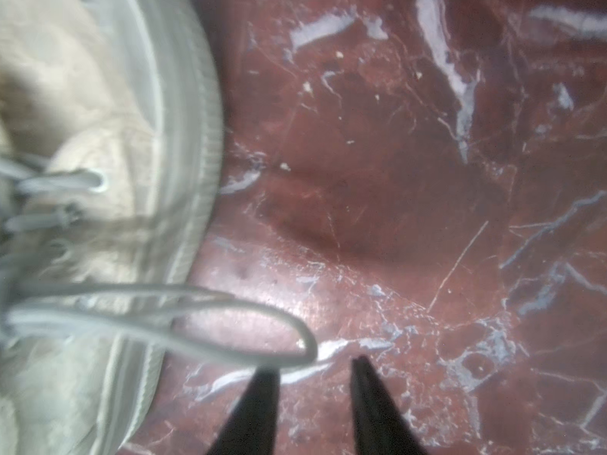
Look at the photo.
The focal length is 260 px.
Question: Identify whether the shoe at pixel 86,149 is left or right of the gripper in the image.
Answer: Left.

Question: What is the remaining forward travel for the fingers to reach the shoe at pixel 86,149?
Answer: 3.0 centimeters.

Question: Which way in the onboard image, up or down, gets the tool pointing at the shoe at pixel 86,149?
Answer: Up.

